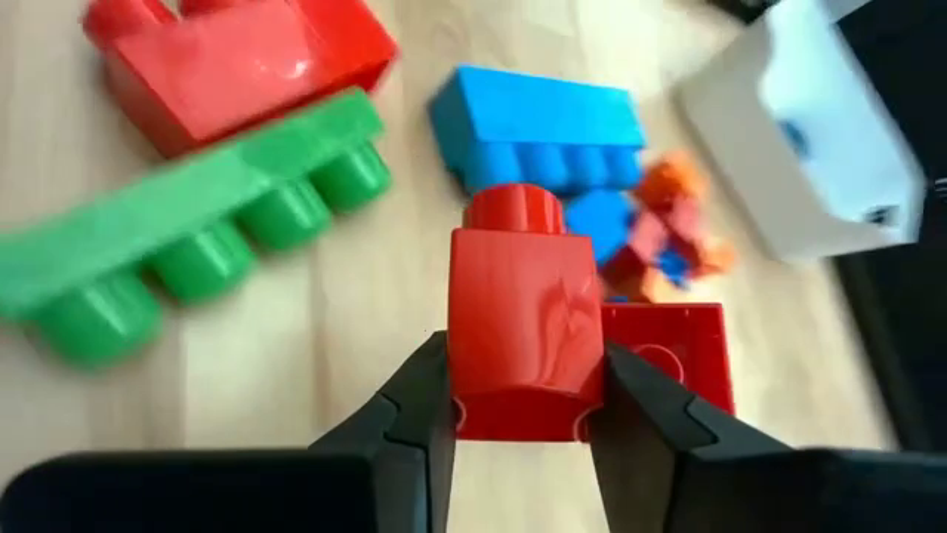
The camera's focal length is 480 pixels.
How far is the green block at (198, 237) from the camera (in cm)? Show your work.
Physical size: about 4.1 cm
Endpoints: (168, 166), (221, 291)
Apparent size = sqrt((221 - 168)^2 + (291 - 166)^2) = 136 px
Distance from the camera = focal length * physical size / apparent size = 480 * 4.1 / 136 = 14.5 cm
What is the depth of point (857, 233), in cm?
34.9
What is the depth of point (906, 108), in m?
0.467
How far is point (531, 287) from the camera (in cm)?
8.9
